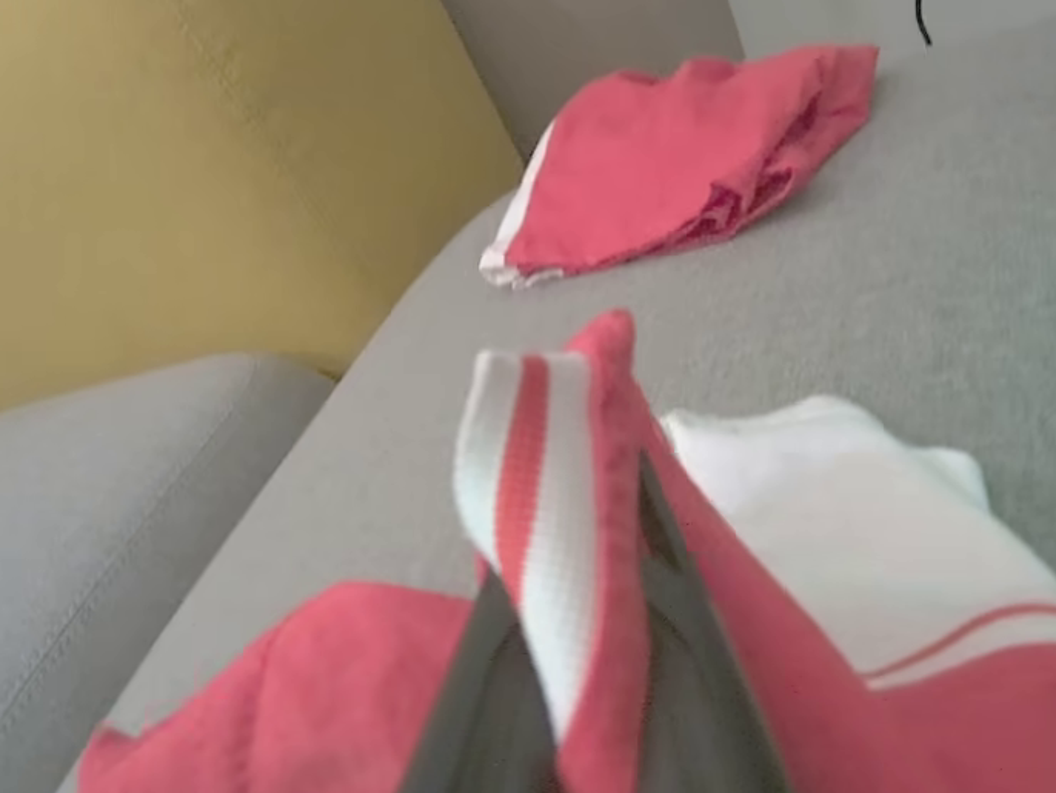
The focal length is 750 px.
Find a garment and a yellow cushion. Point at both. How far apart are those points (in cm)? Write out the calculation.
Garment: pixel (673, 156), depth ≈ 34.7 cm
Yellow cushion: pixel (139, 168), depth ≈ 56.1 cm
Difference in the image plane ≈ 38.3 cm
Depth difference = 56.1 - 34.7 = 21.4 cm
Distance = √(difference in the image plane² + depth difference²) = √(38.3² + 21.4²) = 43.9 cm
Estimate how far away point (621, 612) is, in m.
0.070
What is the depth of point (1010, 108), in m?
0.316
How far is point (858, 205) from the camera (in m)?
0.299
